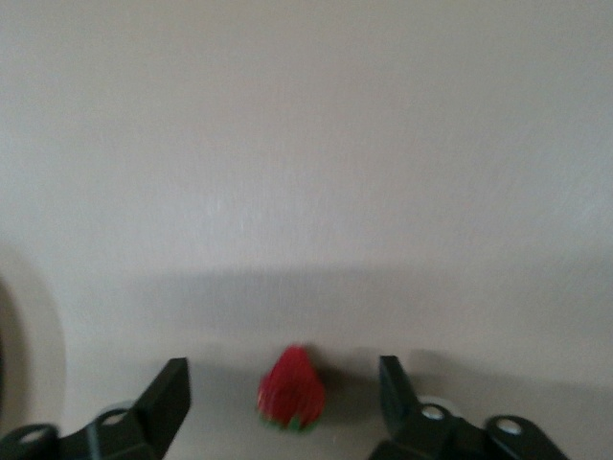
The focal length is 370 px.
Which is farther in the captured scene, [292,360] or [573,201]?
[292,360]

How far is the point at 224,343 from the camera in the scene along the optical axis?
194 millimetres

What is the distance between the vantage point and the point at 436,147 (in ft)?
0.527

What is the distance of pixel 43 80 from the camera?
9.85 inches

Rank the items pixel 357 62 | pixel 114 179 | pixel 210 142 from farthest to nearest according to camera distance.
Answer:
pixel 114 179
pixel 210 142
pixel 357 62

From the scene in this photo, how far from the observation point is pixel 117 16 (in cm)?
23.0

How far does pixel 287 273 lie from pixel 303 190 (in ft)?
0.136

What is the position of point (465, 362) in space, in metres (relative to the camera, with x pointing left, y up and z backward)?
(-0.065, -0.055, -0.153)

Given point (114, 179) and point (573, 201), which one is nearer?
point (573, 201)

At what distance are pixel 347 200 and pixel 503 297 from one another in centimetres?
7.7

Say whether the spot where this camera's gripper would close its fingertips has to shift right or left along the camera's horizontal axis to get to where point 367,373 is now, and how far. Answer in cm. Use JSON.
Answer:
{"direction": "right", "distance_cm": 3.7}

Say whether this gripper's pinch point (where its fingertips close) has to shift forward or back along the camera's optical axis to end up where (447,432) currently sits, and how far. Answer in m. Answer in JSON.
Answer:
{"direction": "back", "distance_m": 0.065}

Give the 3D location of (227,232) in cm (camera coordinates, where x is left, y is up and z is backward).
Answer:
(4.3, 0.0, -19.6)

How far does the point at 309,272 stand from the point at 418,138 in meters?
0.079

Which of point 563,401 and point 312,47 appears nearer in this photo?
point 563,401

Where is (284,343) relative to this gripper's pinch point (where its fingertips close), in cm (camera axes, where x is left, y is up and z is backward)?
(0.1, 0.5, -1.8)

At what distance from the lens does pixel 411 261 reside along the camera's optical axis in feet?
0.533

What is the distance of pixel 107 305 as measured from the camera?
0.733 feet

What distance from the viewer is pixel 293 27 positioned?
7.35 inches

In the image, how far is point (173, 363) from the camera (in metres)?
0.143

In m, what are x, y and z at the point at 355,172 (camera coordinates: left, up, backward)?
(-0.022, 0.028, -0.173)

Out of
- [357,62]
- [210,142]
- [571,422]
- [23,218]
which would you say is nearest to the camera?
[571,422]

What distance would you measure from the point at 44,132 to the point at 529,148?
28.8cm

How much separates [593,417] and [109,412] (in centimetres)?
16.8

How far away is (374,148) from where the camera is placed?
0.170 metres

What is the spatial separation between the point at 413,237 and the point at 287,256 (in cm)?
6.1

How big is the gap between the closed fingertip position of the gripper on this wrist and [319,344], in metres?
0.021
